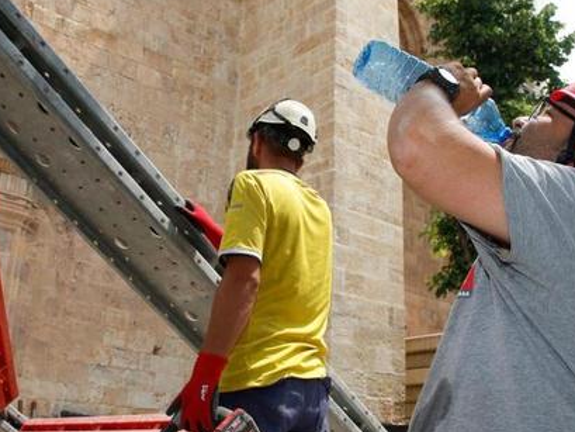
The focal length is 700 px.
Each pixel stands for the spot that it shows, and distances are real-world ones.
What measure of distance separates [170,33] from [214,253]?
34.6 ft

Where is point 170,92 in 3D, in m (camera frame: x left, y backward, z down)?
(1.94, -11.65, -2.05)

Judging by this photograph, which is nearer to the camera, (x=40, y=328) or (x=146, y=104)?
(x=40, y=328)

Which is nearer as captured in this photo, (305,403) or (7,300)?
(305,403)

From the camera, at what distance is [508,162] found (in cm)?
126

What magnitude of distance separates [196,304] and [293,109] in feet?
2.55

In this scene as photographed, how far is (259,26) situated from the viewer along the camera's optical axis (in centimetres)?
1267

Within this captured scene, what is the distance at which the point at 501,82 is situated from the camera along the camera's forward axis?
12.2 m

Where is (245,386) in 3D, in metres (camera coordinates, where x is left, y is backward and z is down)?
(0.12, -2.00, 0.49)

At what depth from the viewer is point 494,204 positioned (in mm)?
1252

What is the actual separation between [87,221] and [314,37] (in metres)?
9.87

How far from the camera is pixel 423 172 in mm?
1335

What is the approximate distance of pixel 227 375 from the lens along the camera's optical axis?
6.66ft

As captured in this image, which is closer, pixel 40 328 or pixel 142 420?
pixel 142 420

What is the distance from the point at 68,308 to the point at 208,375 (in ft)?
27.4

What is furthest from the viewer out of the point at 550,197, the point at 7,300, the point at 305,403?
the point at 7,300

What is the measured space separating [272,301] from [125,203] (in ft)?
1.86

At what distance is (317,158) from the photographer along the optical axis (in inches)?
420

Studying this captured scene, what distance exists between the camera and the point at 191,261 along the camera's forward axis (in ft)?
6.59

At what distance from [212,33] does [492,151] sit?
11.8 metres

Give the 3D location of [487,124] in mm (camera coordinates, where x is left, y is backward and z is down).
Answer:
(-605, -2113, -276)

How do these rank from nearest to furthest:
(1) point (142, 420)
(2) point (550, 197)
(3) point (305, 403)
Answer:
(2) point (550, 197), (3) point (305, 403), (1) point (142, 420)

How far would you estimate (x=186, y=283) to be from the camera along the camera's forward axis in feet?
6.81
